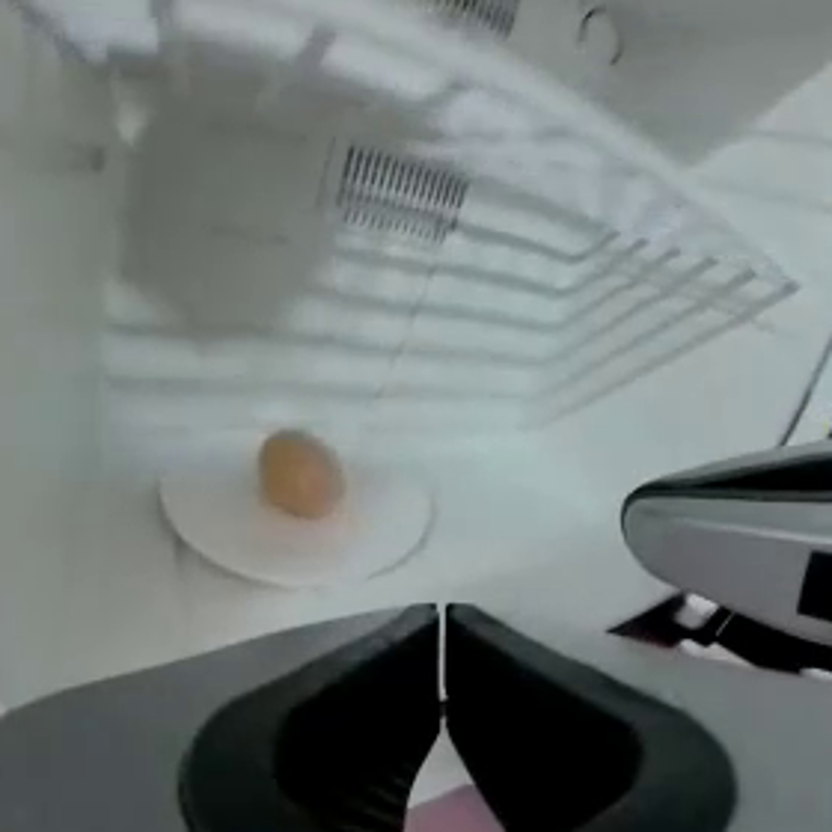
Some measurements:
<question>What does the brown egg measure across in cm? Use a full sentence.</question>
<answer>The brown egg has a width of 4.5 centimeters.</answer>
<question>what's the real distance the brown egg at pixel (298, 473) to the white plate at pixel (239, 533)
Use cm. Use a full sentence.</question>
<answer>The white plate lies at a distance from the brown egg of about 4.4 centimeters.</answer>
